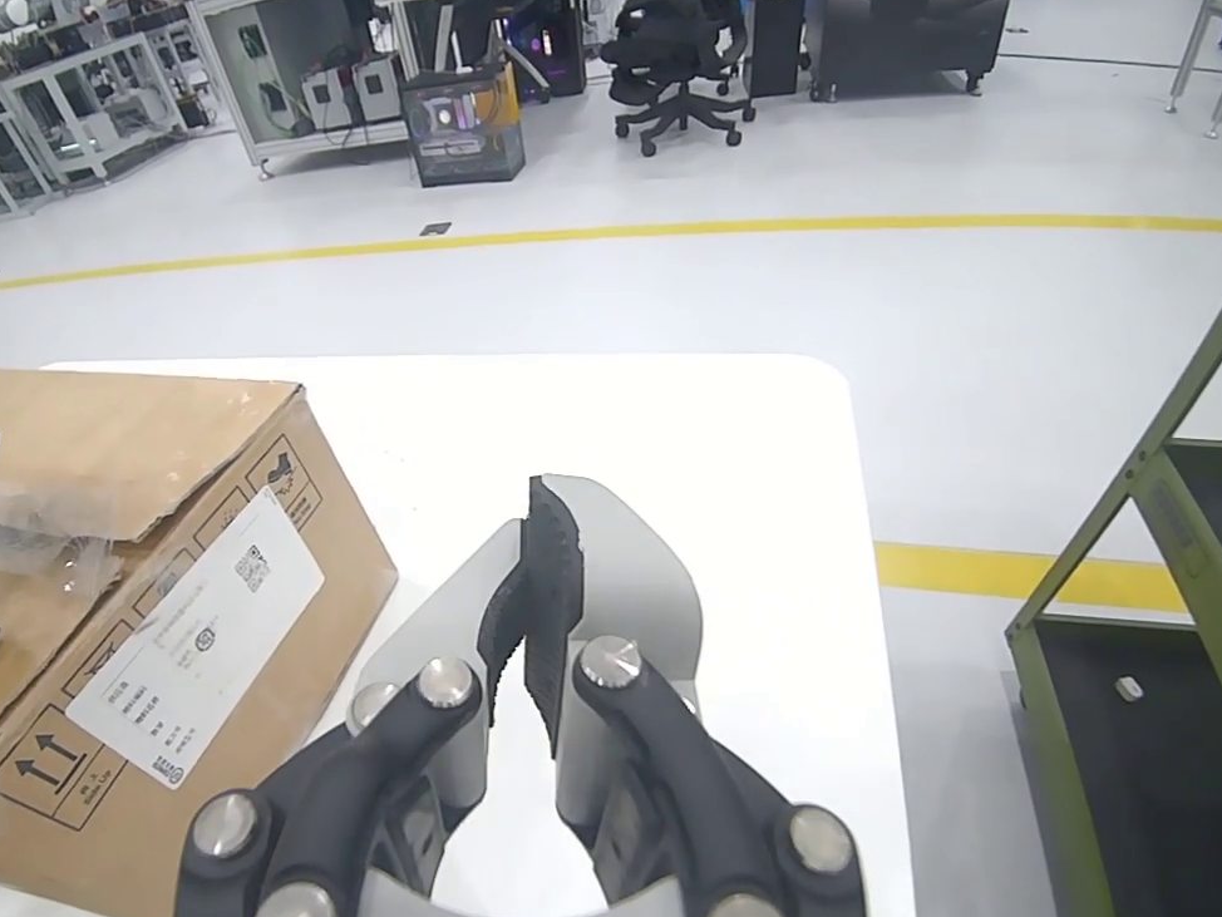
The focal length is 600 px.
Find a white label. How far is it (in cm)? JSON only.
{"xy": [159, 700], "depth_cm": 25.7}
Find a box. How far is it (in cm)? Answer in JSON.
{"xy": [210, 489], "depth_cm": 27.0}
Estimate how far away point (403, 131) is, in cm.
287.1
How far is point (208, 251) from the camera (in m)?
2.64
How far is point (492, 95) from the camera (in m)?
2.42
